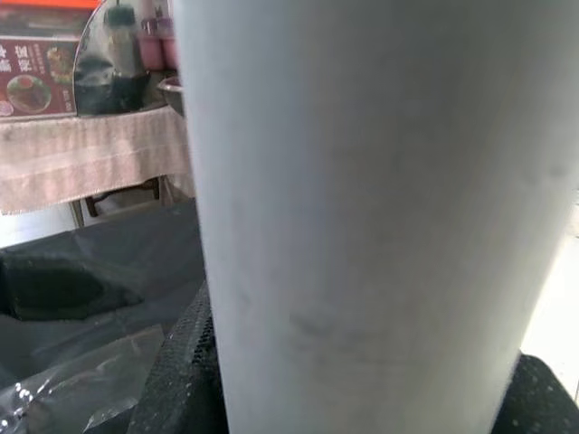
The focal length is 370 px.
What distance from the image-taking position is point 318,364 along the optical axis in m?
0.058

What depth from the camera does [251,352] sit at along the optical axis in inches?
2.41

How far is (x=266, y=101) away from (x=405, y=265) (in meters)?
0.029

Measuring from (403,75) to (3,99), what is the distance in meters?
0.717

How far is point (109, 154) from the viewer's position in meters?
0.685

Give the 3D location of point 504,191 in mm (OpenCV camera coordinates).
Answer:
(28, -3, 48)

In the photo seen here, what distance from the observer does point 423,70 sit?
4.2 cm

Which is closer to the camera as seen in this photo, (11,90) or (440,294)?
(440,294)

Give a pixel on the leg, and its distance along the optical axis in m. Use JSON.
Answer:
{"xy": [363, 218], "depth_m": 0.049}

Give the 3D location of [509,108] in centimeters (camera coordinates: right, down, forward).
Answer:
(2.6, -1.3, 4.4)

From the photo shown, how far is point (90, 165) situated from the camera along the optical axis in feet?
2.191

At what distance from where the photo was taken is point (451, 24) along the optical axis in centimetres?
4.0

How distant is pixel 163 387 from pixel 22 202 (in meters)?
0.694

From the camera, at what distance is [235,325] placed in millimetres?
61

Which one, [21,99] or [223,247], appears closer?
[223,247]

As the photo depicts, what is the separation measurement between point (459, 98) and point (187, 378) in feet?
0.195

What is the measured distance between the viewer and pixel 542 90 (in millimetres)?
44

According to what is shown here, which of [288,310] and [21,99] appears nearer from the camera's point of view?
[288,310]
